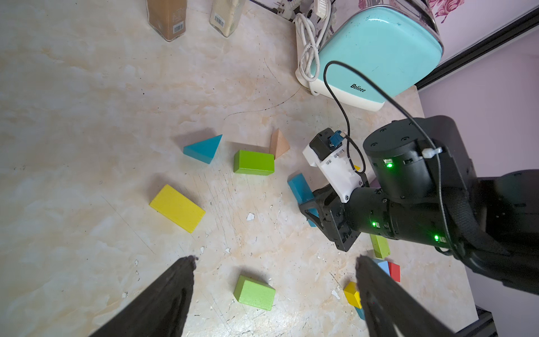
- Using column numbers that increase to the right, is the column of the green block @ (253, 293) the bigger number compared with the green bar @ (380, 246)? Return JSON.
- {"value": "no"}
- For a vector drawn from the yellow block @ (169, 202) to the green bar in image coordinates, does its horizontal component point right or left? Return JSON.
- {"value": "right"}
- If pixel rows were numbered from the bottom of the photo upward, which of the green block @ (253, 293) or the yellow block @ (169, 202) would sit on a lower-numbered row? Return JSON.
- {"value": "the green block"}
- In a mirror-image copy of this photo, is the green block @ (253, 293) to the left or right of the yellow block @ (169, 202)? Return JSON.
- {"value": "left"}
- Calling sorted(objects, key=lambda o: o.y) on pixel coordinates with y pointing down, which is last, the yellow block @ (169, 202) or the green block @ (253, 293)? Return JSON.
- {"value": "the green block"}
